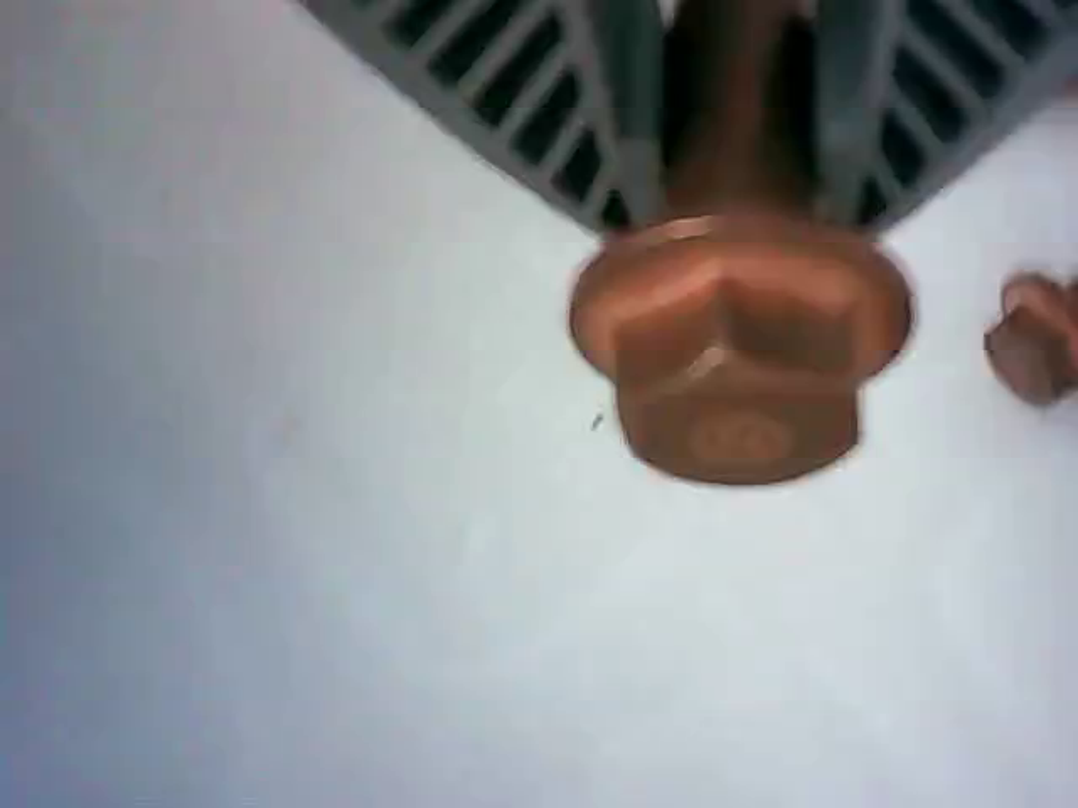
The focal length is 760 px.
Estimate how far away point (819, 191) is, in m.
0.071
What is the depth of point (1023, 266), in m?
0.219
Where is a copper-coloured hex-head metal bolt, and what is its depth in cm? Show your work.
Location: (1031, 345)
Edge pixels: (1031, 273), (1031, 403)
Size in pixels = 403 − 273 = 130 px
Real size ≈ 3.9 cm
Depth = focal length × real size ÷ size in pixels = 760 × 3.9 ÷ 130 = 22.8 cm
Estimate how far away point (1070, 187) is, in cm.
21.3
